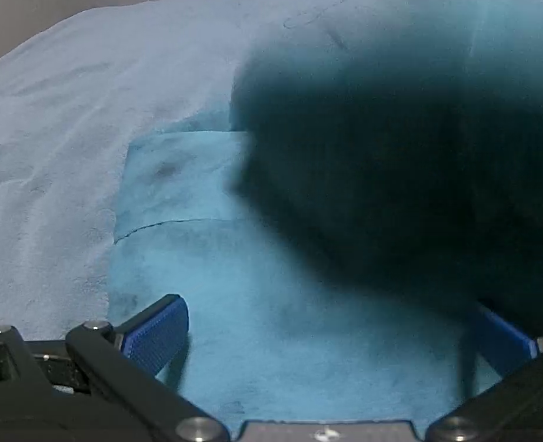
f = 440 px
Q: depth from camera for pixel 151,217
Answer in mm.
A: Estimated at 231 mm.
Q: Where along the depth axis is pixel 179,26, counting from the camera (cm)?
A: Estimated at 67 cm.
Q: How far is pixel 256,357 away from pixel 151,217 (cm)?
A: Looks like 10 cm.
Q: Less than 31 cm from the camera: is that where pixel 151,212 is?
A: yep
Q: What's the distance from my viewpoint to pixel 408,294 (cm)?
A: Looks like 18 cm.
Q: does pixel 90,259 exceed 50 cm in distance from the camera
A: nope
